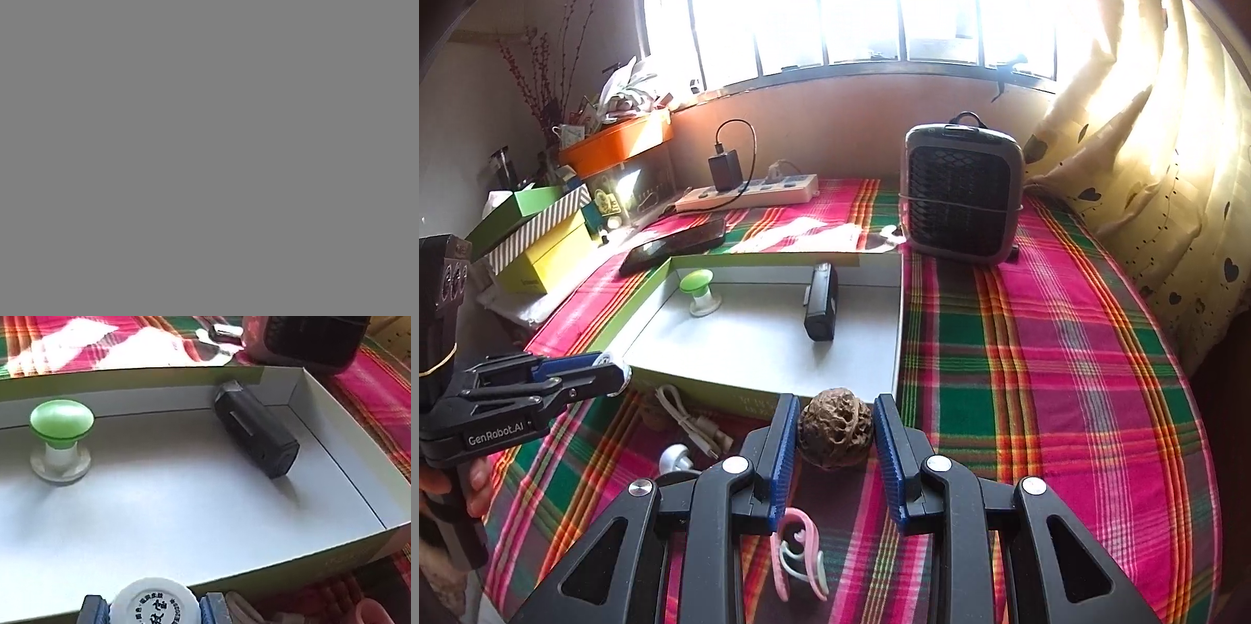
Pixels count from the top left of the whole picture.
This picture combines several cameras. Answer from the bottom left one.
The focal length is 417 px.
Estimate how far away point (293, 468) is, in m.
0.255
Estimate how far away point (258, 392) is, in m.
0.285
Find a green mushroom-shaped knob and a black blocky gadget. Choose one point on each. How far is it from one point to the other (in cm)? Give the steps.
Green mushroom-shaped knob: at (59, 441), depth ≈ 19.5 cm
Black blocky gadget: at (256, 437), depth ≈ 23.9 cm
Offset across the image ≈ 10.6 cm
Depth offset = 23.9 - 19.5 = 4.4 cm
Distance = √(offset across the image² + depth offset²) = √(10.6² + 4.4²) = 11.5 cm
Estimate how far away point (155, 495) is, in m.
0.219
